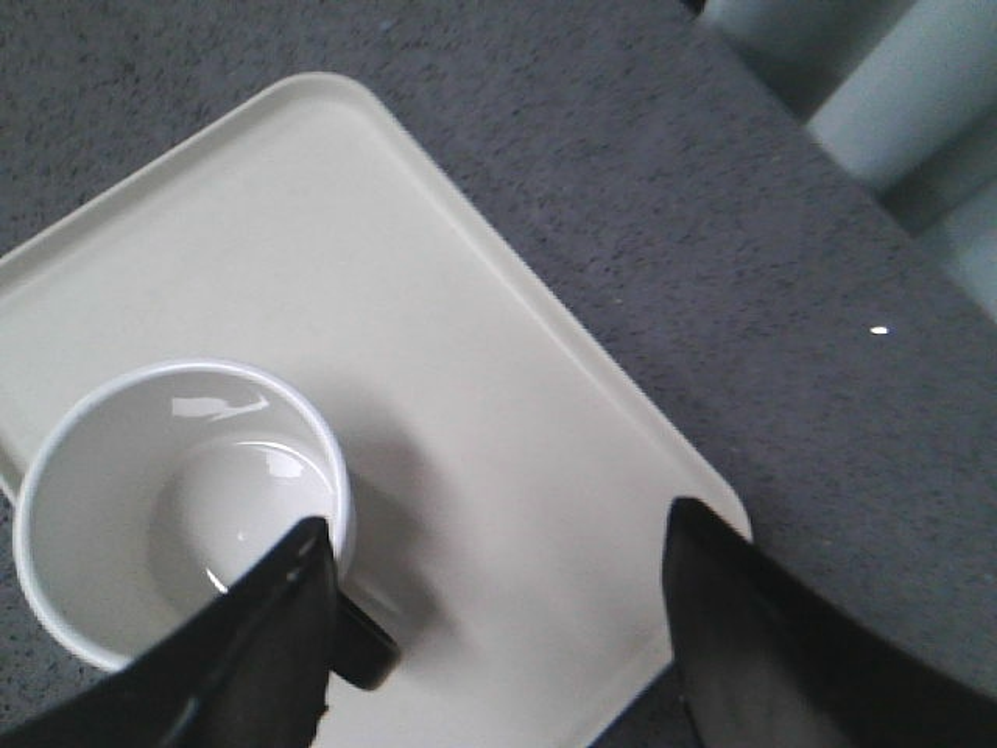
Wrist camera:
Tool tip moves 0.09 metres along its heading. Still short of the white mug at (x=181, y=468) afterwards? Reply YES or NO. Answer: YES.
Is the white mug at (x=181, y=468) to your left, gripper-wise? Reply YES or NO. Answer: YES.
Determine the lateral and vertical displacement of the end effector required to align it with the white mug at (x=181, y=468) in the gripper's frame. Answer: Left by 0.125 metres and down by 0.074 metres.
